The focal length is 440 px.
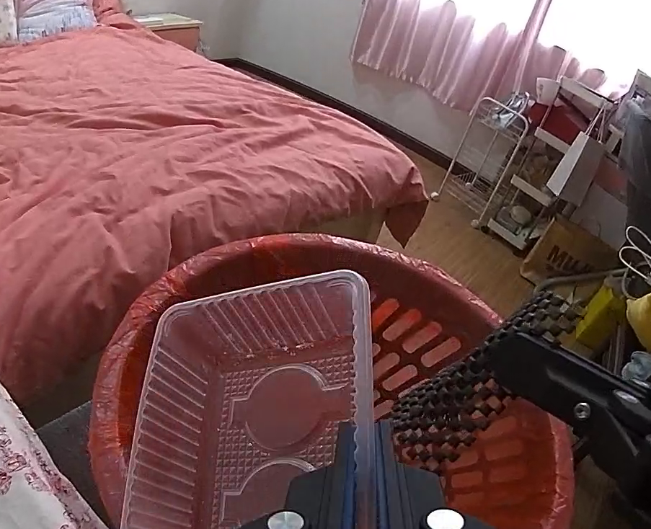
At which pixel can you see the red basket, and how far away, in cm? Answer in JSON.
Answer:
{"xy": [484, 318], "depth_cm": 30.6}

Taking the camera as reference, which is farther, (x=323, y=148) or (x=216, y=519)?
(x=323, y=148)

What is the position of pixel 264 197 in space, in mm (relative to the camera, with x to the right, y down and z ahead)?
(-114, -127, 829)

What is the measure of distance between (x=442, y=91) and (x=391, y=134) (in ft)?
1.507

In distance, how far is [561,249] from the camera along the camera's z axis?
162.7cm

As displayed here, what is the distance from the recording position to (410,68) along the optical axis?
231.6 cm

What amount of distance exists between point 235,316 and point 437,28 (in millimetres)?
2433

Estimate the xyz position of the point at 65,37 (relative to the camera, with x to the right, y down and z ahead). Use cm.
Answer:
(-117.0, -105.5, 155.7)

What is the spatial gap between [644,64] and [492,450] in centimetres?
210.0

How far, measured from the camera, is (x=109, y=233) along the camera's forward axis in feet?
2.136

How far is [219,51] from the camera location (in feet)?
9.497

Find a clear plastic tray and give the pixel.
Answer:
[254,411]

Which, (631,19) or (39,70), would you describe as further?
(631,19)

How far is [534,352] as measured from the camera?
0.419ft

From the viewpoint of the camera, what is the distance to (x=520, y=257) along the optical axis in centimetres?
189.4

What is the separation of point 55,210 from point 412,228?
99.0 cm

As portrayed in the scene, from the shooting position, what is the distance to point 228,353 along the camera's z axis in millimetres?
174

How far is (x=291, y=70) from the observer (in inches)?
111.30
